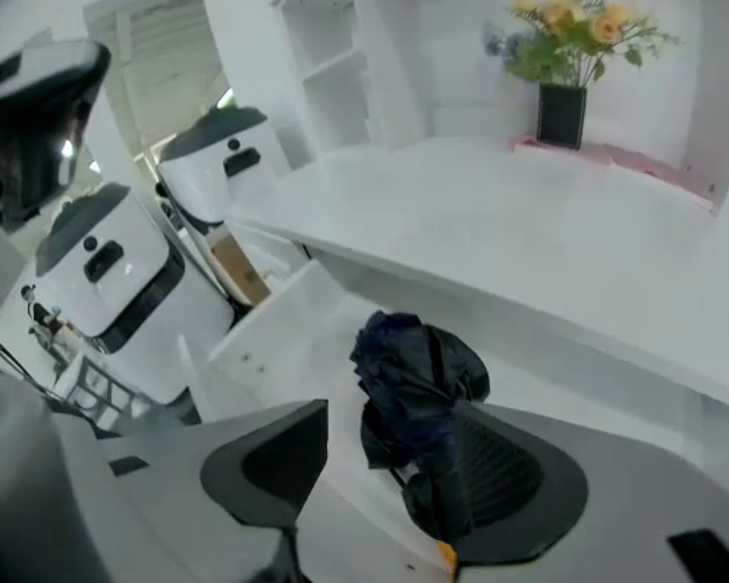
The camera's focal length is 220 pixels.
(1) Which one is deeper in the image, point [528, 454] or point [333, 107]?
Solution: The more distant is point [333, 107].
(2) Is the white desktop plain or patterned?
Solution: Plain
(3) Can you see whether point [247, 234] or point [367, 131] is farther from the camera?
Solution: Point [367, 131] lies farther out.
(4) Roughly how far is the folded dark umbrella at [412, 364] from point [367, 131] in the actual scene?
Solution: Approximately 0.849m.
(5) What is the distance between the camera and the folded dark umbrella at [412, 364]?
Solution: Somewhere near 0.170m.
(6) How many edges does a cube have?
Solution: Twelve edges
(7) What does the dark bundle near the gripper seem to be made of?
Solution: It seems to be made of thin fabric.
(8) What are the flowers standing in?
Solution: A dark vase
